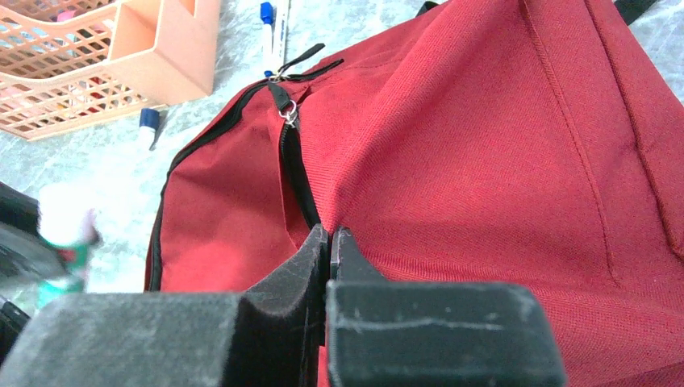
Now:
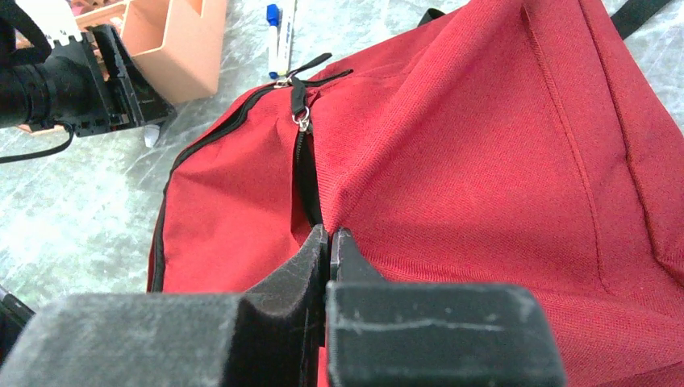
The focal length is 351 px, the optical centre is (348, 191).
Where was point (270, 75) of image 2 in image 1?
[265, 74]
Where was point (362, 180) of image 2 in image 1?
[357, 176]
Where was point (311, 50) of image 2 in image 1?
[306, 47]
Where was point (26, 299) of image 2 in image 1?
[24, 306]
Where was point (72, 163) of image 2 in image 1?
[69, 168]
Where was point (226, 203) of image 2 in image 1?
[222, 205]
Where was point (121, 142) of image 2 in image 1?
[117, 146]
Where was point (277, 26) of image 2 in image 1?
[271, 24]
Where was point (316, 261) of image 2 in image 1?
on the gripper
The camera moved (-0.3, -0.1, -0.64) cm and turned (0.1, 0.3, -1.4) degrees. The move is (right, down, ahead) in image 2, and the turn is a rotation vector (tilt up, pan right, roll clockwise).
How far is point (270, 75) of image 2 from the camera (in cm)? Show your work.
Same point in image 1: (265, 74)
Lens distortion: small
Corrected for the turn = (265, 74) rotated by (-0.1, -0.3, 1.4) degrees = (266, 73)
Disparity in x = 266 - 270 = -4 px, too small to triangulate
Depth ≈ 40.6 cm
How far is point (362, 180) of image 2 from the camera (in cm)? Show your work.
Same point in image 1: (357, 176)
Lens distortion: small
Corrected for the turn = (357, 176) rotated by (-0.1, -0.3, 1.4) degrees = (356, 177)
Disparity in x = 356 - 362 = -6 px, too small to triangulate
Depth ≈ 16.0 cm
